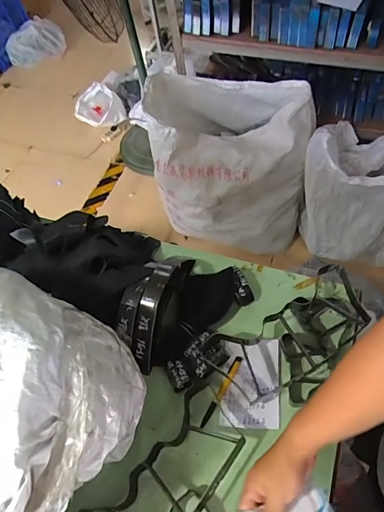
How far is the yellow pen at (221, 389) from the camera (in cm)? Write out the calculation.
Edge pixels: (238, 357), (199, 426)
Physical size across the view ≈ 14.4 cm
Apparent size = √((238 − 199)² + (426 − 357)²) = 79 px
Focal length ≈ 370 px
Distance = focal length × physical size / apparent size = 370 × 14.4 / 79 = 67.4 cm
